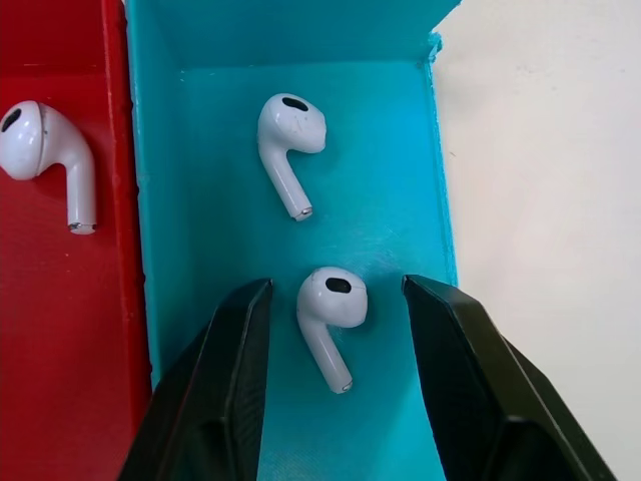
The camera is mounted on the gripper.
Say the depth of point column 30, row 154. Depth: 99 millimetres.
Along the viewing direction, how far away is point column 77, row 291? Close to 109 millimetres.
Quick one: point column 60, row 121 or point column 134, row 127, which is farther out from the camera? Looks like point column 60, row 121.
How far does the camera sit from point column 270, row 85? 113 millimetres, roughly.
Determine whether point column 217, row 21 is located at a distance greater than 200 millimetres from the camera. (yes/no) no
